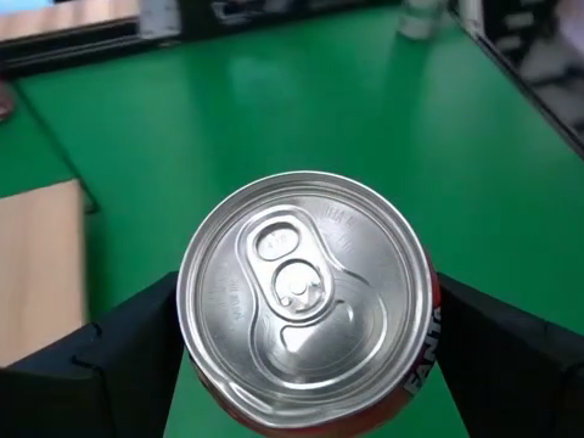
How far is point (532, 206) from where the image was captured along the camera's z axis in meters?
0.40

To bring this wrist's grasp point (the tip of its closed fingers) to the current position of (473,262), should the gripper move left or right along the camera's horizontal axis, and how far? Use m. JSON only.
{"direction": "right", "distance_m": 0.161}

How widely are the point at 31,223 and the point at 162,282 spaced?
1.066ft

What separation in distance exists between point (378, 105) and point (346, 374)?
464 mm

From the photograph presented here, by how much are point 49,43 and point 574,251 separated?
70.5 centimetres

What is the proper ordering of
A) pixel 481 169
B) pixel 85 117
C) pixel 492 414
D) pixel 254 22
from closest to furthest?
pixel 492 414
pixel 481 169
pixel 85 117
pixel 254 22

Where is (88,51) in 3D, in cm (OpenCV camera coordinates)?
(-29.8, -24.5, 55.8)

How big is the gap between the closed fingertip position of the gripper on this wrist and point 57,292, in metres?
0.28

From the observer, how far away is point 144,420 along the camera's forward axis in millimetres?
75

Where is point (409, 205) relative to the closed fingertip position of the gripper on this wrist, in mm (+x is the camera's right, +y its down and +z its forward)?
(115, -34, 298)

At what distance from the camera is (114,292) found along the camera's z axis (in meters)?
0.35

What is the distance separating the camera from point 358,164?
1.450ft

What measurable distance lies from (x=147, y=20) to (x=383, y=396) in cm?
63.5

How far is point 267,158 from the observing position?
44.9cm

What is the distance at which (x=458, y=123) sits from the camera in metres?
0.48

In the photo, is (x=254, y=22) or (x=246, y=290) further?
(x=254, y=22)

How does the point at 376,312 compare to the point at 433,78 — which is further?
the point at 433,78

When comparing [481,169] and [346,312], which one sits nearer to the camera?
[346,312]

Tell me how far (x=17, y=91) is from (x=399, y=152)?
20.36 inches

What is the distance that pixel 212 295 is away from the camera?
0.09 metres

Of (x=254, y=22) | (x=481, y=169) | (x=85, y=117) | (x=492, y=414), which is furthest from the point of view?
(x=254, y=22)

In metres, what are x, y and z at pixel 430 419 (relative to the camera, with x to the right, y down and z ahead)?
(0.100, 0.146, 0.290)

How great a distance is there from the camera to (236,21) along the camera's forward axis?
592mm

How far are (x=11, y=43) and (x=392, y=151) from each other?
1.848 feet

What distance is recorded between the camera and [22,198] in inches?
14.23

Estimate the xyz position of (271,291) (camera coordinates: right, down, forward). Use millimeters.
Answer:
(-5, 16, 87)

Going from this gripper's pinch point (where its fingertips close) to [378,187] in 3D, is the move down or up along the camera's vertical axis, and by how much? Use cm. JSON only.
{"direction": "up", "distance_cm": 5.3}
